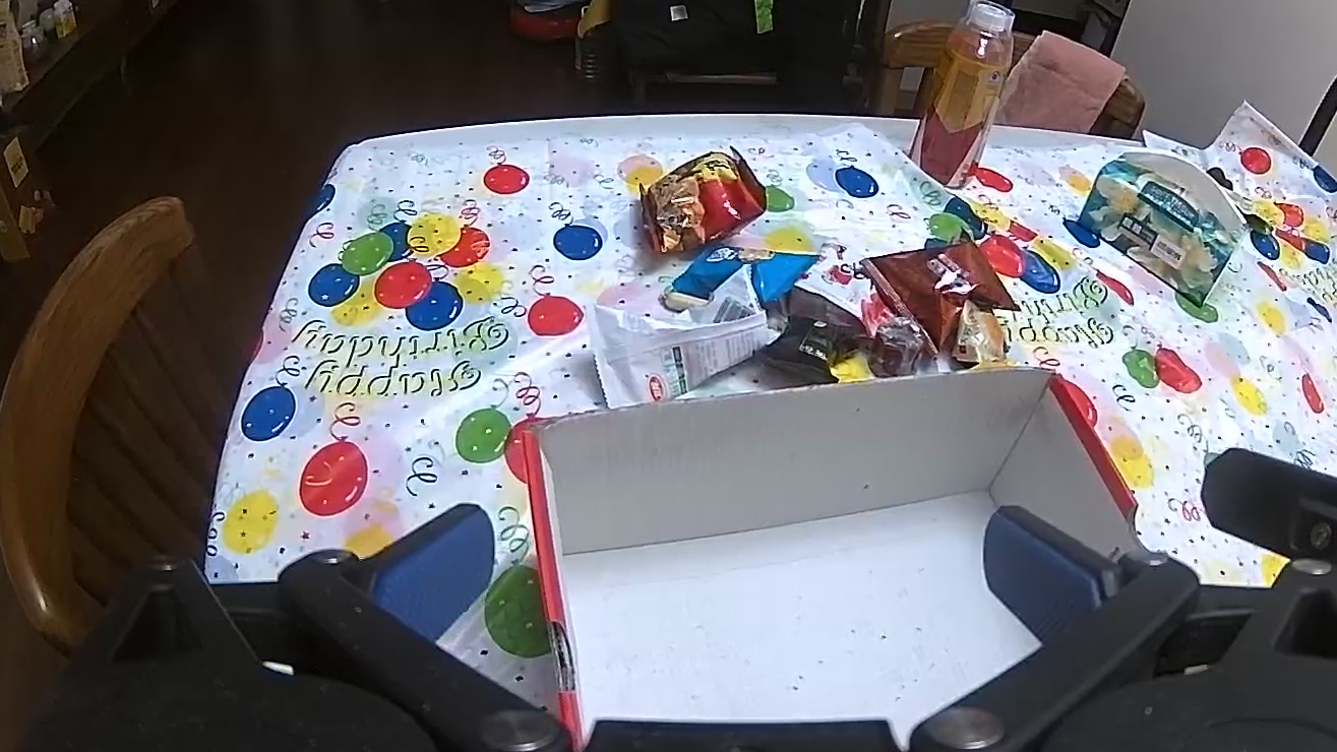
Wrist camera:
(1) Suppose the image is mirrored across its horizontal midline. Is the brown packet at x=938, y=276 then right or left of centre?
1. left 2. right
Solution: 2.
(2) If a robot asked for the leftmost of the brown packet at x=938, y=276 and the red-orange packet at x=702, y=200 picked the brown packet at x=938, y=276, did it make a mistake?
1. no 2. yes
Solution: 2.
